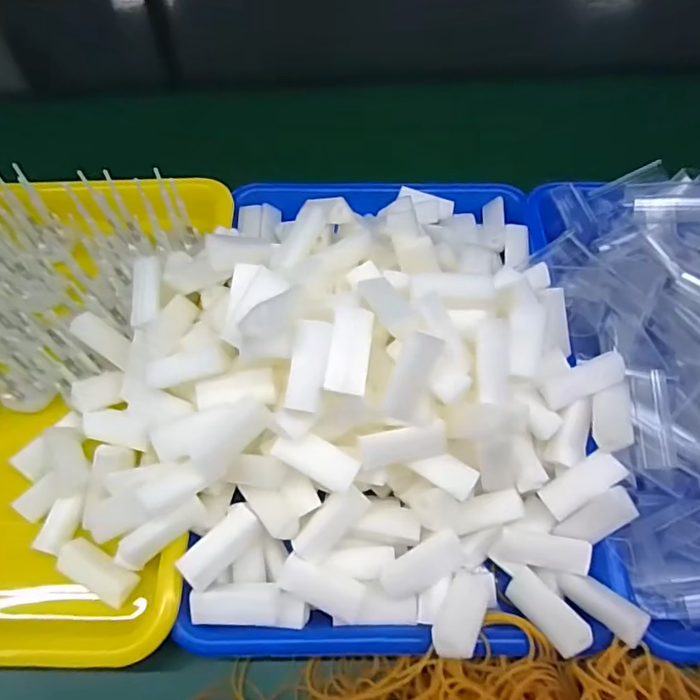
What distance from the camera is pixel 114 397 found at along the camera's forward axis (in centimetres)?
33.8

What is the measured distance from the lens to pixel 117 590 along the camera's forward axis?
300mm

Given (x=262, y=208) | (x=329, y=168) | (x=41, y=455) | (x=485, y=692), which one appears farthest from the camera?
(x=329, y=168)

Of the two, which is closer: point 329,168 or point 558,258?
point 558,258

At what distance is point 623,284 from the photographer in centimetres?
36.4

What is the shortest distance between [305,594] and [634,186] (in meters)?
0.370

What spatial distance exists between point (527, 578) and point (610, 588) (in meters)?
0.043

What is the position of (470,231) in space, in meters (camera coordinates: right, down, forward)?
(0.094, -0.092, 0.424)

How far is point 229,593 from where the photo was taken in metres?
0.287

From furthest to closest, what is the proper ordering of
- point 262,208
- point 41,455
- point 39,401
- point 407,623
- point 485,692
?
point 262,208 > point 39,401 > point 41,455 > point 407,623 > point 485,692

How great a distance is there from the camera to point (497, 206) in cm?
43.5

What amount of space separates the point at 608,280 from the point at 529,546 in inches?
7.31

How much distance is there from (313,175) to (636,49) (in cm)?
124.3

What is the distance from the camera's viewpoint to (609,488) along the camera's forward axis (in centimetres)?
29.1

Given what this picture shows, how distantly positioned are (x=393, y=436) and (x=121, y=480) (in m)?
0.152

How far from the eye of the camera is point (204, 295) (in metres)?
0.337

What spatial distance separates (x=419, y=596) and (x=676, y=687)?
13.3 centimetres

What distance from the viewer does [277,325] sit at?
26.2 cm

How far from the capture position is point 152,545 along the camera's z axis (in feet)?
0.935

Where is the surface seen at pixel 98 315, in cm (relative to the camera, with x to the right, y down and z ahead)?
(-15.3, -2.1, 33.2)

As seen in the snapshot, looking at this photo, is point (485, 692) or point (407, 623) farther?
point (407, 623)

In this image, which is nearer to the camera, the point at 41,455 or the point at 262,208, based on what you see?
the point at 41,455

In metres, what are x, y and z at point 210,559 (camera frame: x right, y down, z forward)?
(-0.072, 0.109, 0.283)
